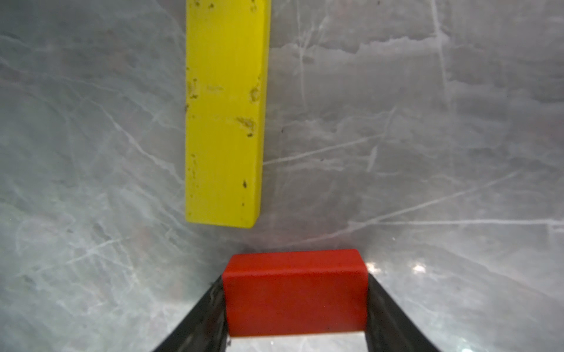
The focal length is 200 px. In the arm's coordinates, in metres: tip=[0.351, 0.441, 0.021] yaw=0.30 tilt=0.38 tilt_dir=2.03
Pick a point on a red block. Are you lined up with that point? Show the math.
Red block: pixel (294, 292)
Going straight down, the gripper lands at: (289, 285)
Offset right in the picture ≈ 0.003 m
Offset up in the picture ≈ 0.007 m, ignoring height (the point only appears below the landing spot because of the viewpoint)
Picture right, in the arm's axes = (cos(yaw), sin(yaw)) = (cos(0.30), sin(0.30)) = (0.955, 0.296)
Picture up, in the arm's axes = (-sin(yaw), cos(yaw)) = (-0.296, 0.955)
Move = offset right * picture right + offset up * picture up = 0.003 * (0.955, 0.296) + 0.007 * (-0.296, 0.955) = (0.001, 0.008) m
Target = tip + move = (0.351, 0.441) + (0.001, 0.008) = (0.352, 0.449) m
Length of the move = sqrt(0.001^2 + 0.008^2) = 0.008 m
Lined up (within 0.02 m)? 0.008 < 0.02, so yes
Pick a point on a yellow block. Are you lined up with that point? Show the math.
Yellow block: pixel (228, 26)
Going straight down, the gripper lands at: (289, 285)
Offset right in the picture ≈ -0.022 m
Offset up in the picture ≈ 0.103 m
Picture right, in the arm's axes = (cos(yaw), sin(yaw)) = (cos(0.30), sin(0.30)) = (0.955, 0.296)
Picture up, in the arm's axes = (-sin(yaw), cos(yaw)) = (-0.296, 0.955)
Move = offset right * picture right + offset up * picture up = -0.022 * (0.955, 0.296) + 0.103 * (-0.296, 0.955) = (-0.051, 0.092) m
Target = tip + move = (0.351, 0.441) + (-0.051, 0.092) = (0.300, 0.533) m
Length of the move = sqrt((-0.051)^2 + 0.092^2) = 0.105 m
Lined up (within 0.02 m)? 0.105 >= 0.02, so no
